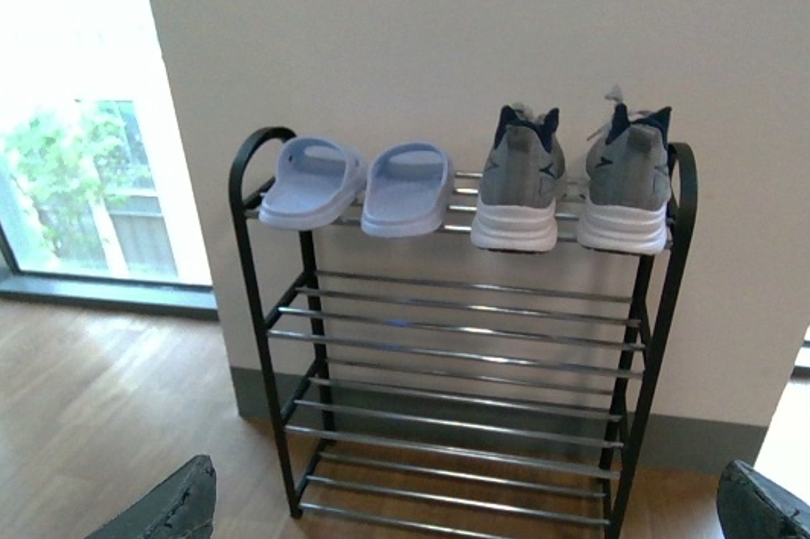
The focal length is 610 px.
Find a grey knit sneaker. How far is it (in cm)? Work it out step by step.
Location: (524, 180)
Edge pixels: (511, 251), (532, 117)
Apparent size = √((532 - 511)² + (251 - 117)²) = 136 px
True size ≈ 12.6 cm
Distance = focal length × true size / apparent size = 610 × 12.6 / 136 = 56.5 cm
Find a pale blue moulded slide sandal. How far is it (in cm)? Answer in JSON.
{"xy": [320, 174], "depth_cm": 71.1}
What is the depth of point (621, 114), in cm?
56.8
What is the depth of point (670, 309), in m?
0.61
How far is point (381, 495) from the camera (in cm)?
96.7
